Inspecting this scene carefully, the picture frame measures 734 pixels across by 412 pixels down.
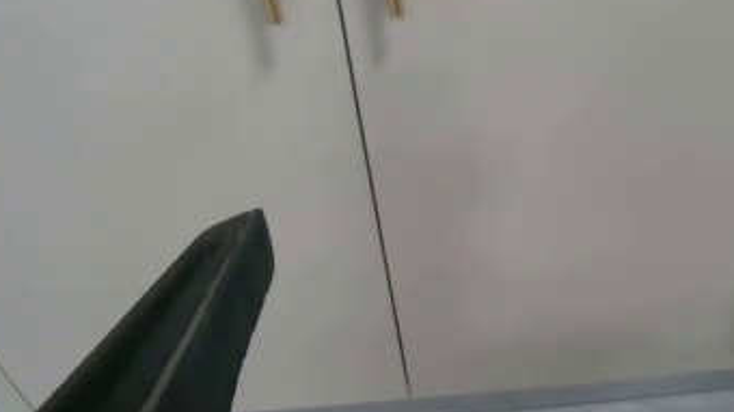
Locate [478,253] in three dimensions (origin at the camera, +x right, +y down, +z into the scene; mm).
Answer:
(101, 43, 635)

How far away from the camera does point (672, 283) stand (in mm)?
653

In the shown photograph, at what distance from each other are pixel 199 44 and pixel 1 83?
144 mm

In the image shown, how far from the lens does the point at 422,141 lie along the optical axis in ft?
1.851

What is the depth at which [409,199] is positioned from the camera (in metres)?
0.600

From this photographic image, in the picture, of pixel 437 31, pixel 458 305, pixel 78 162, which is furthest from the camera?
pixel 458 305

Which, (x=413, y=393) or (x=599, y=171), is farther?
(x=413, y=393)

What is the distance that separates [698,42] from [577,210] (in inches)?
6.75

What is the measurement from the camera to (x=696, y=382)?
81.0 centimetres

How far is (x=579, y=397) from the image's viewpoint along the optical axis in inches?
32.57

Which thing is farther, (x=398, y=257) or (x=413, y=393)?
(x=413, y=393)

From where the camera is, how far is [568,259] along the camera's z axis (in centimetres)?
63.8

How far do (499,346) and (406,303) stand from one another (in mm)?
116

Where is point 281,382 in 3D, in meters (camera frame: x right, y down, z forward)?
(-0.087, 0.184, 0.748)

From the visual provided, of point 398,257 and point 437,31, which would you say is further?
point 398,257

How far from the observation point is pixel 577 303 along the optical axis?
672 millimetres

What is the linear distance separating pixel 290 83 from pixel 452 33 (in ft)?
0.404

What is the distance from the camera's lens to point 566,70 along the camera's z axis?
523 millimetres

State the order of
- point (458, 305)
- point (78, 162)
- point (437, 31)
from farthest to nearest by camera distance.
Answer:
point (458, 305) > point (78, 162) > point (437, 31)

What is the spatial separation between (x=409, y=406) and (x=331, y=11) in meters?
0.498

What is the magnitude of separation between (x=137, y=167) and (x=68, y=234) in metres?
0.096

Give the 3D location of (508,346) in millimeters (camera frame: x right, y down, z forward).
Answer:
(146, 144, 712)

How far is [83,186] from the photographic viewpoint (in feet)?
1.971
